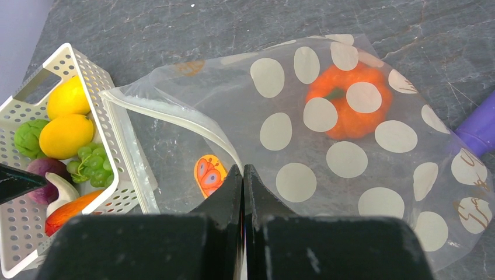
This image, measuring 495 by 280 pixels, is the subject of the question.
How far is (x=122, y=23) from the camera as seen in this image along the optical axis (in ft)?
1.666

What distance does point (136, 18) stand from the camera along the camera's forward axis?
495mm

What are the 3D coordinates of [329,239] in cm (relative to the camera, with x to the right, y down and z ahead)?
(1.1, 1.3, 3.2)

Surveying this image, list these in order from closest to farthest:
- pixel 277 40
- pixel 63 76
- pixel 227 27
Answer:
pixel 277 40
pixel 227 27
pixel 63 76

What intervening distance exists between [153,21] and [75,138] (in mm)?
253

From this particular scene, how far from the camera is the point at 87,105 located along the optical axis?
430mm

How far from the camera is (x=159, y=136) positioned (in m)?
0.386

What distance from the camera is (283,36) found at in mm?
353

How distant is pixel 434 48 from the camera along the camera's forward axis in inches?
10.85

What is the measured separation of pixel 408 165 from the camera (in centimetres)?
26.6

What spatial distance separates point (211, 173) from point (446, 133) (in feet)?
0.838

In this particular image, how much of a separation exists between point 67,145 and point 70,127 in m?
0.029

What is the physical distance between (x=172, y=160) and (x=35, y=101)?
0.368 meters

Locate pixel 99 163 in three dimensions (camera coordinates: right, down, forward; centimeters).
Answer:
(-20.9, 3.2, 35.7)

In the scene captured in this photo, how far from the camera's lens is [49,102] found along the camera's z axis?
0.430 meters

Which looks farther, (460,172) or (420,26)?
(420,26)

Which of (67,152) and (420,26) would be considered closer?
(420,26)

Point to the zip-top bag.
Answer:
(303, 152)
